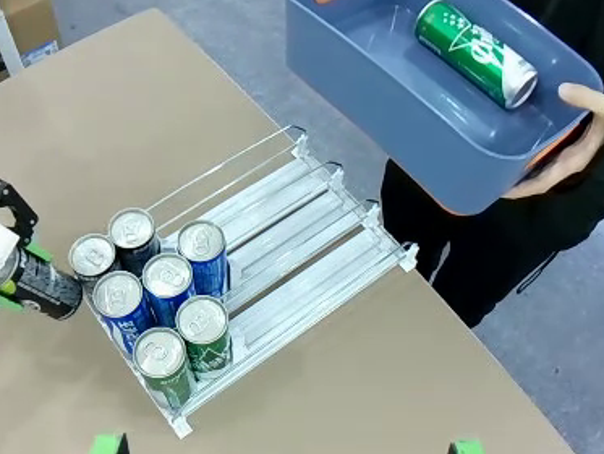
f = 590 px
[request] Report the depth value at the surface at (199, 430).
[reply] 25.0 inches
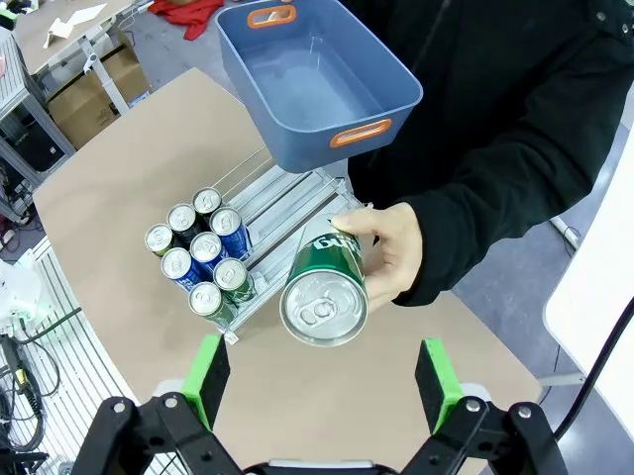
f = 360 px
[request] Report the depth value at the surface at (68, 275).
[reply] 26.6 inches
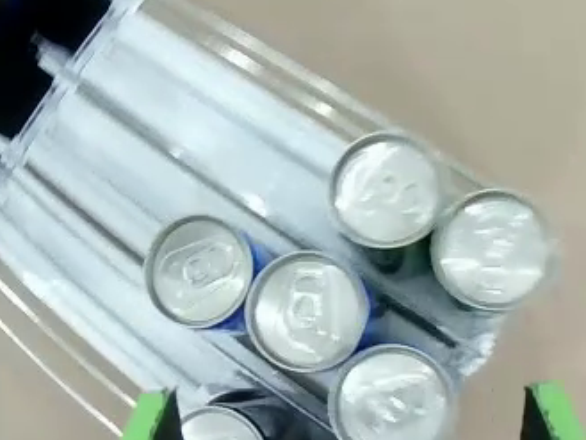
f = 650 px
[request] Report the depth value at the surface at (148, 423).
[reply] 5.0 inches
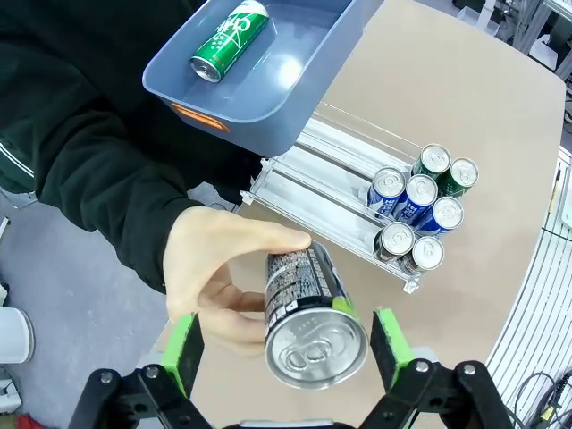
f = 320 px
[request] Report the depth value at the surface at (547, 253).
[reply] 25.5 inches
